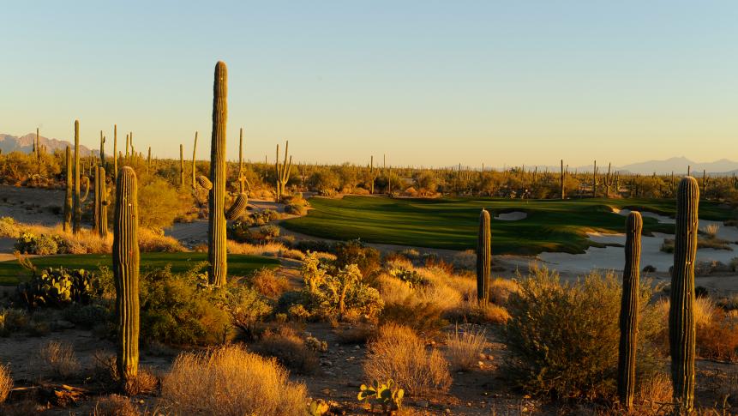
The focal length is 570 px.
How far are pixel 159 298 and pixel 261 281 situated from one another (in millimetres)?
5707

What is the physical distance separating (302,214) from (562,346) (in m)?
32.0

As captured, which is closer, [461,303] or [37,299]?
[37,299]

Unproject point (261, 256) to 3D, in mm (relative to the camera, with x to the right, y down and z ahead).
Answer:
(-3883, 1771, 20797)

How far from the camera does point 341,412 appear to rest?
23.7 feet

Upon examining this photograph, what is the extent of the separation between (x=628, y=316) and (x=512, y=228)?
95.1ft

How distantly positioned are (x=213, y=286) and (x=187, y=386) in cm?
492

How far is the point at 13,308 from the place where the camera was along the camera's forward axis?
1241 centimetres

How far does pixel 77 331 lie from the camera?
11602 mm

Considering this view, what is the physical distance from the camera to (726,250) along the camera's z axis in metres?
32.1

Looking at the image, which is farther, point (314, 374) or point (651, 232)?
point (651, 232)

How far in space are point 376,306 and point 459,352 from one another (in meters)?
4.15

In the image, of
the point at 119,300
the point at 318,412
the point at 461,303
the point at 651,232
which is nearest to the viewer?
the point at 318,412

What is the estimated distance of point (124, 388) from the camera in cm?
756

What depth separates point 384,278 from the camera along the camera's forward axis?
17.4 metres

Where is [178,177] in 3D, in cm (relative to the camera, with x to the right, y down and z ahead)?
(-1708, -269, 5150)

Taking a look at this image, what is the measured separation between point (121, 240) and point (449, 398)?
5056 mm

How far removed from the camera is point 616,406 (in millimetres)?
7875

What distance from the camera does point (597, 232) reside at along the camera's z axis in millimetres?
36781

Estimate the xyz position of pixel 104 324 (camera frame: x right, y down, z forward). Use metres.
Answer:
(-5.21, 2.29, 11.28)

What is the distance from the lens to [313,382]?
872cm

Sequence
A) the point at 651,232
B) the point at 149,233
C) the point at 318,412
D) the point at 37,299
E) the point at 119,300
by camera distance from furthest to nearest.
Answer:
the point at 651,232, the point at 149,233, the point at 37,299, the point at 119,300, the point at 318,412
